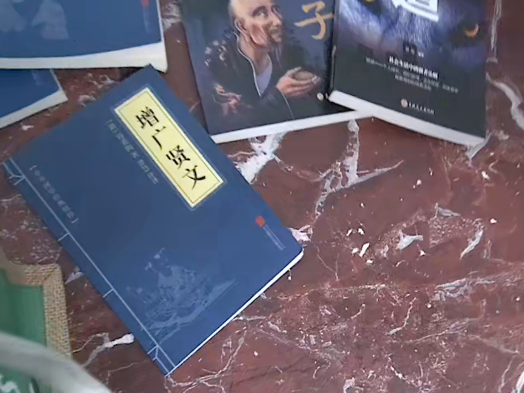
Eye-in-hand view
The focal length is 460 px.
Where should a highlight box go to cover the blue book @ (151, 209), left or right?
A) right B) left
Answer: B
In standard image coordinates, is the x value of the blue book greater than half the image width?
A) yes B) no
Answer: B
